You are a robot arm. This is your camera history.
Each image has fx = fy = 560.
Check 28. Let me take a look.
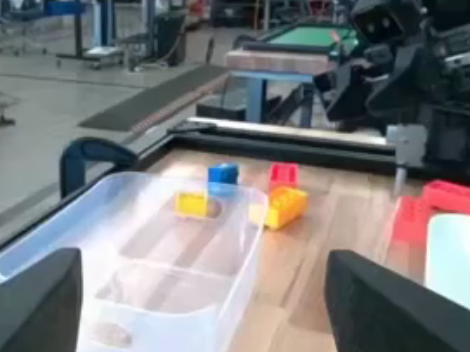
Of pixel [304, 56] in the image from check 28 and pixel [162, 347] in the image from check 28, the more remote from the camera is pixel [304, 56] in the image from check 28.
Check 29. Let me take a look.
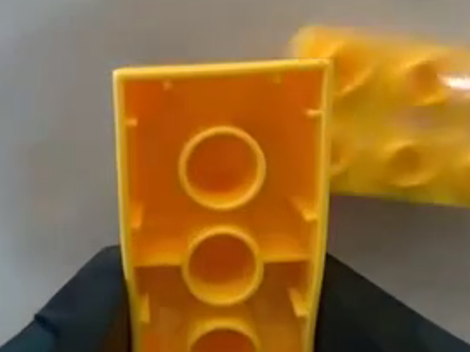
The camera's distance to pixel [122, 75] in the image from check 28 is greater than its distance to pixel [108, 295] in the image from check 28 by 4.399 m.
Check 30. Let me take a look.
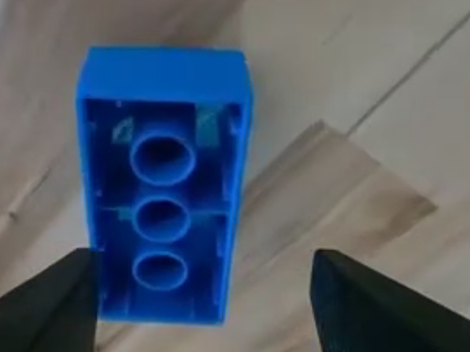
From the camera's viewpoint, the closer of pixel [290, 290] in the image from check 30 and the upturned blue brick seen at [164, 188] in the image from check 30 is the upturned blue brick seen at [164, 188] in the image from check 30.
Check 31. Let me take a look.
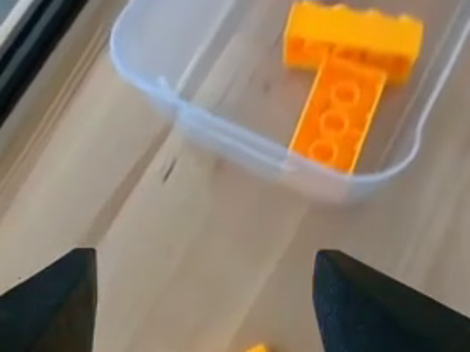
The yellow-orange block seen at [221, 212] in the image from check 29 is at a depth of 0.087 m.
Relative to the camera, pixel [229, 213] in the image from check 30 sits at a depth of 0.118 m.
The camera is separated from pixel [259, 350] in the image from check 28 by 0.390 m.
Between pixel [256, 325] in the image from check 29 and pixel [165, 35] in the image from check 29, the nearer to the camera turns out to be pixel [256, 325] in the image from check 29.
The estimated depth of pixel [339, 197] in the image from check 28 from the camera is 0.667 m.
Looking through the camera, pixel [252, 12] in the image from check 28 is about 4.738 m away.
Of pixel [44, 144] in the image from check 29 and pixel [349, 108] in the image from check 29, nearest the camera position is pixel [349, 108] in the image from check 29.
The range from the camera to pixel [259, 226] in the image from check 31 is 0.298 m.
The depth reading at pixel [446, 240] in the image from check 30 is 0.161 m.
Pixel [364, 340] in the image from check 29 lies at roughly 0.075 m from the camera.
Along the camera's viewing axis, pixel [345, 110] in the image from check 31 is 0.288 m out.
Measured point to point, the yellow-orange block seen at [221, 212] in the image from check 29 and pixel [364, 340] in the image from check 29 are 0.027 m apart.
